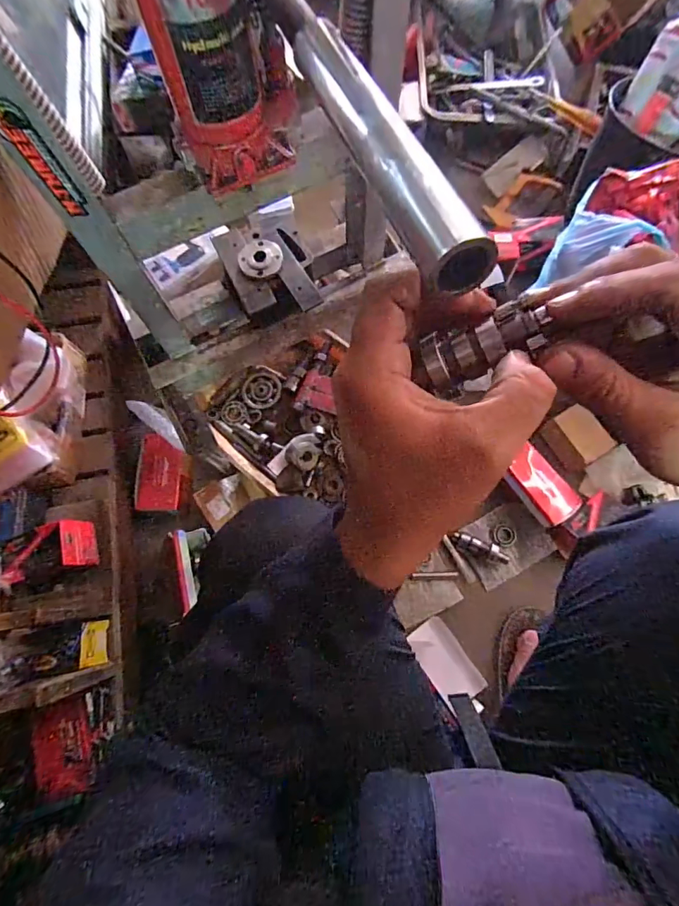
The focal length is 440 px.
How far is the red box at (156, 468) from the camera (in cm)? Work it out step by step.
Edges: (157, 434), (148, 513)
Actual size ≈ 12.8 cm
Size in the image = √((157 - 148)² + (513 - 434)²) = 80 px
Depth = focal length · actual size / size in the image = 440 · 12.8 / 80 = 70.4 cm
